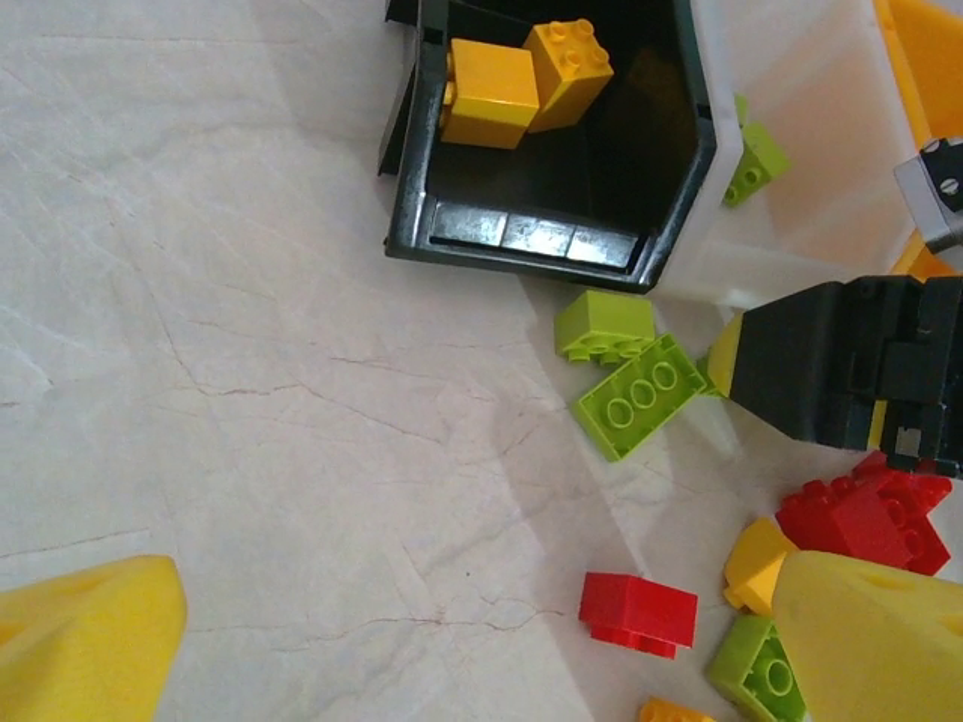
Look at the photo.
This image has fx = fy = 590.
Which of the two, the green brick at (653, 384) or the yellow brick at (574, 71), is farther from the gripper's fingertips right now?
The yellow brick
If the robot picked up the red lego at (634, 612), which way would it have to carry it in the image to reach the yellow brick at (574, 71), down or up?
Up
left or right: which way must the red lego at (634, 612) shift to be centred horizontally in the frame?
Left
